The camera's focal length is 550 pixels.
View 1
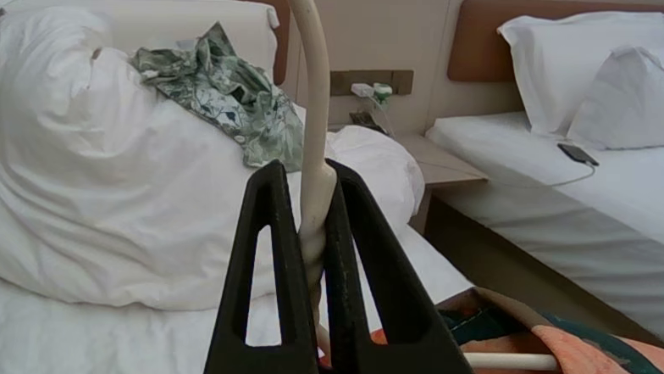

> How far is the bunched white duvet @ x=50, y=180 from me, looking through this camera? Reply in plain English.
That's 86.2 cm.
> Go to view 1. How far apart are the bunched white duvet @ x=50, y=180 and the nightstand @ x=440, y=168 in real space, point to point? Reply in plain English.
approx 128.3 cm
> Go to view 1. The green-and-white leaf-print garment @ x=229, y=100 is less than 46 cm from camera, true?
No
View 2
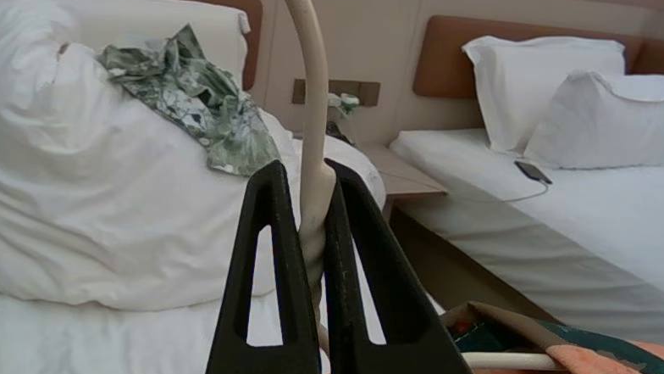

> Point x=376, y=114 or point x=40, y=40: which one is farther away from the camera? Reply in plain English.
point x=376, y=114
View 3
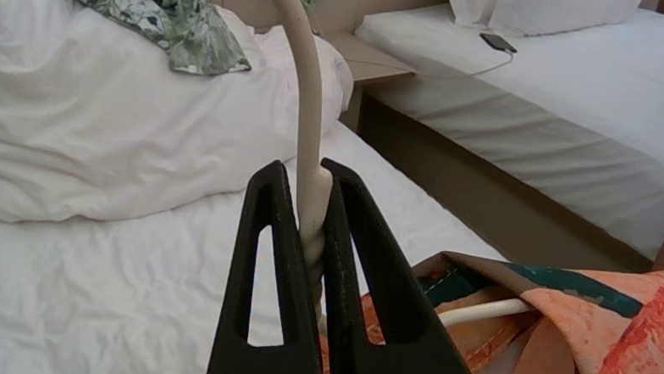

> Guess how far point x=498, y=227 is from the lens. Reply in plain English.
180.9 cm, roughly.
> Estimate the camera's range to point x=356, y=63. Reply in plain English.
The camera is 186.3 cm from point x=356, y=63.
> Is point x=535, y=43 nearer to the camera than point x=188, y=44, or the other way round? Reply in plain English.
Point x=188, y=44, by the look of it.
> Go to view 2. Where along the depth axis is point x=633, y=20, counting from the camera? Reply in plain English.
About 251.9 cm.
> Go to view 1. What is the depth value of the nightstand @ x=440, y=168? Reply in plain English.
Estimated at 185.5 cm.
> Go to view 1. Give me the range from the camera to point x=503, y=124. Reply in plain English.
That's 209.4 cm.
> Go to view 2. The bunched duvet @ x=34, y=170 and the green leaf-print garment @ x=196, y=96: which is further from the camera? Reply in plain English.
I think the green leaf-print garment.
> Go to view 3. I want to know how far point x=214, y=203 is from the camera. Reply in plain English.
Looks like 96.4 cm.
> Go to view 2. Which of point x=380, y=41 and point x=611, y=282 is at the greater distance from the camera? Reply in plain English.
I'd go with point x=380, y=41.
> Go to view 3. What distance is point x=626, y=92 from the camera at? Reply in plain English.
Maybe 161.5 cm.
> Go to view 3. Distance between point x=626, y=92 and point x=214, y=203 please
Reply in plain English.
Estimated: 122.1 cm.
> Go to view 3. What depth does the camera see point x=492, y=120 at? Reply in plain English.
I'd estimate 167.2 cm.
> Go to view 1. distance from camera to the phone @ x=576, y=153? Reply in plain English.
Maybe 183.2 cm.
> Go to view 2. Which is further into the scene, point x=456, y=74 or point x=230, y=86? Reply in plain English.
point x=456, y=74
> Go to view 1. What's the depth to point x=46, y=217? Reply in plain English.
About 86.2 cm from the camera.
